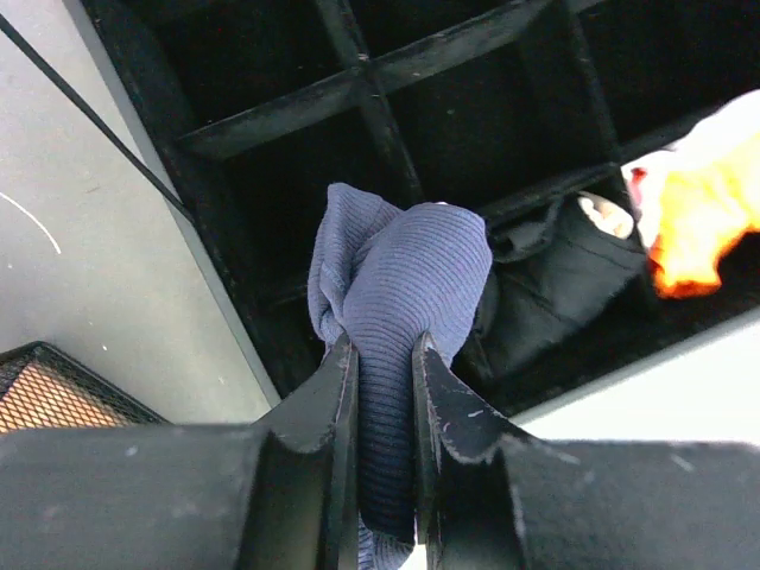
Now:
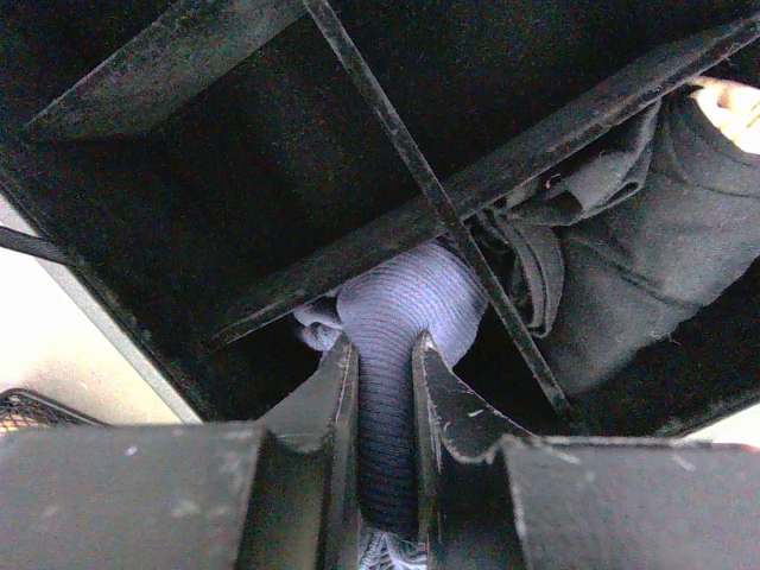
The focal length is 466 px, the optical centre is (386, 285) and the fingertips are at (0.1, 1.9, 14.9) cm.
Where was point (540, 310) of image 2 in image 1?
[482, 316]
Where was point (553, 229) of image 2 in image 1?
[496, 265]
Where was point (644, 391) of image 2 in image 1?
[541, 374]
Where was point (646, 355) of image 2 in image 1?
[544, 354]
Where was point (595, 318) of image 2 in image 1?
[515, 326]
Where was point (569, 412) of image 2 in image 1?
[494, 386]
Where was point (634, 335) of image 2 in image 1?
[538, 339]
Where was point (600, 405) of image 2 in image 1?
[514, 383]
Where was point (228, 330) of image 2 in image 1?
[280, 293]
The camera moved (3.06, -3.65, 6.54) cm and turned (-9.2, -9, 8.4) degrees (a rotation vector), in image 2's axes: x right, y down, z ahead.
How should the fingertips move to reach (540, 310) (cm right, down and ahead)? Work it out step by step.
Match in image 1: (482, 316)
Lens distortion: small
With the camera's turn undone = (482, 316) rotated by (9.2, 9, -8.4) degrees = (560, 220)
Shift in y = 220 - 310 = -90 px
Pixels from centre = 220 - 285 = -65 px
Depth = (focal length * move down - pixels from centre * move ahead) / shift = (466 * (-3.65) - (-65) * 6.54) / (-90) = (-1700.9 - (-425.1)) / (-90) = -1275.8 / (-90) = 14.2 cm
Right of the camera = (x - centre x) * depth / focal length = (540 - 386) * 14.2 / 466 = 4.7 cm
Down from the camera = (y - centre y) * depth / focal length = (310 - 285) * 14.2 / 466 = 0.8 cm
From the fingertips = (right, down, depth) - fingertips = (4.7, 0.8, 14.2) - (0.1, 1.9, 14.9) = (4.6, -1.1, -0.7) cm
Would closing now pinch that exact spot? maybe
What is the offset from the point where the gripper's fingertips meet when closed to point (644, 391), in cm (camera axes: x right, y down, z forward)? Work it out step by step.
Match in image 1: (541, 374)
Lens distortion: small
With the camera's turn undone = (541, 374) rotated by (9.2, 9, -8.4) degrees = (631, 271)
Shift in y = 271 - 391 = -120 px
Pixels from centre = 271 - 285 = -14 px
Depth = (focal length * move down - pixels from centre * move ahead) / shift = (466 * (-3.65) - (-14) * 6.54) / (-120) = (-1700.9 - (-91.56)) / (-120) = -1609.34 / (-120) = 13.4 cm
Right of the camera = (x - centre x) * depth / focal length = (644 - 386) * 13.4 / 466 = 7.4 cm
Down from the camera = (y - centre y) * depth / focal length = (391 - 285) * 13.4 / 466 = 3.0 cm
From the fingertips = (right, down, depth) - fingertips = (7.4, 3.0, 13.4) - (0.1, 1.9, 14.9) = (7.3, 1.1, -1.5) cm
Would closing now pinch that exact spot? no
